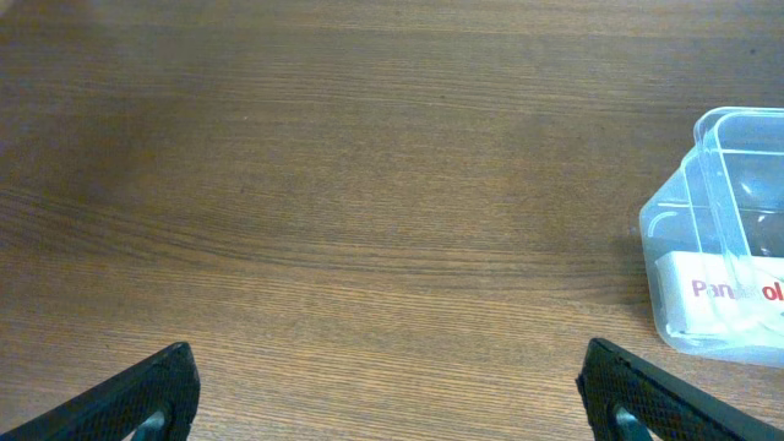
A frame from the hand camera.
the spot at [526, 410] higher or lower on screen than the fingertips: lower
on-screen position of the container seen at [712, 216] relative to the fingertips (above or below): above
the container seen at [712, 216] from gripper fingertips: 21.0 cm
